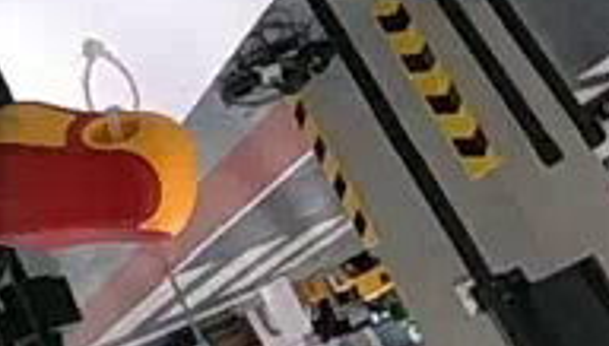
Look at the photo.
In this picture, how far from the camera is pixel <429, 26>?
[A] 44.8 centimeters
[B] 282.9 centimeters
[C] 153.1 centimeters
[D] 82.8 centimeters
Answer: B
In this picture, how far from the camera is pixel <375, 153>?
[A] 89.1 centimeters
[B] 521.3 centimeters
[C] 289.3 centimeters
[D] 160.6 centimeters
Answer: C
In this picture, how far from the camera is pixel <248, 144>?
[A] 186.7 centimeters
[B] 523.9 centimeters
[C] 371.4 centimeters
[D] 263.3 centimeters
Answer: C
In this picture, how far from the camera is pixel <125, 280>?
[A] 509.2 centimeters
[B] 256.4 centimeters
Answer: A
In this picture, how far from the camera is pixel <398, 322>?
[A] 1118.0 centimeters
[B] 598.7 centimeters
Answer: A
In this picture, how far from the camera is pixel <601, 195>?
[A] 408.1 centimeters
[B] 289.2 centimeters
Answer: B
